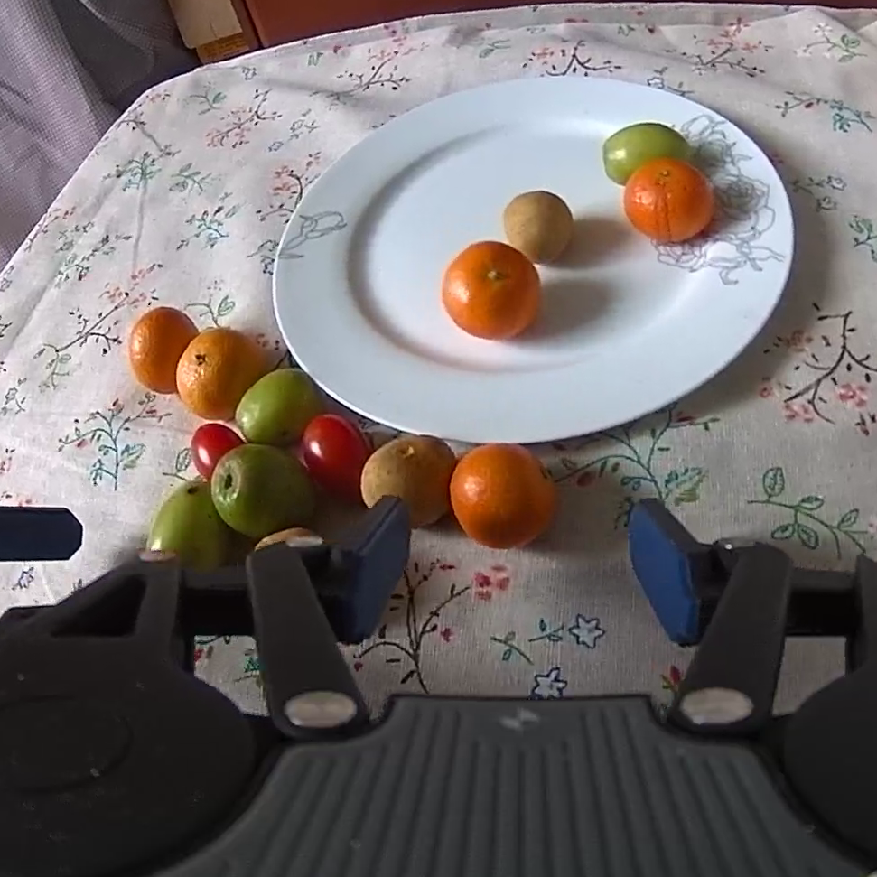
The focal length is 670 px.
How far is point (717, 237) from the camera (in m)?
0.24
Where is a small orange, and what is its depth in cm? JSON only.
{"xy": [664, 196], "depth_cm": 23.2}
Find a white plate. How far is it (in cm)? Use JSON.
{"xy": [639, 322], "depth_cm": 22.7}
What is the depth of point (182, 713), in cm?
5.1
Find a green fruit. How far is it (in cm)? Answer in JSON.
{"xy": [263, 494], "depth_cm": 18.4}
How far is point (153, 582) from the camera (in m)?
0.08
